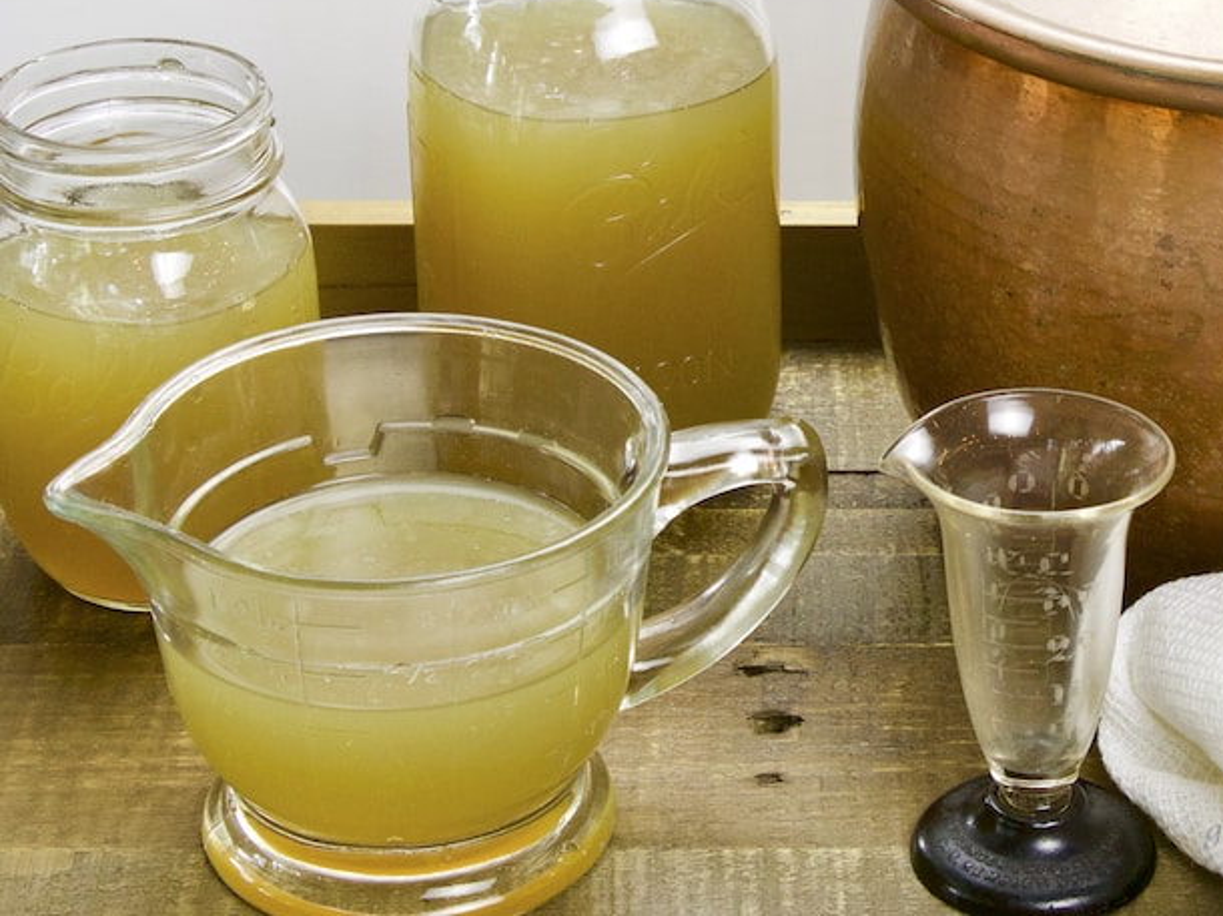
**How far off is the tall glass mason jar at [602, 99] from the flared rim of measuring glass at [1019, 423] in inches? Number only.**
6.1

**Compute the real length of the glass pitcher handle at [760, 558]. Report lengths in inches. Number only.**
2.9

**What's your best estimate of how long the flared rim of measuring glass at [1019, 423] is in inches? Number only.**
2.4

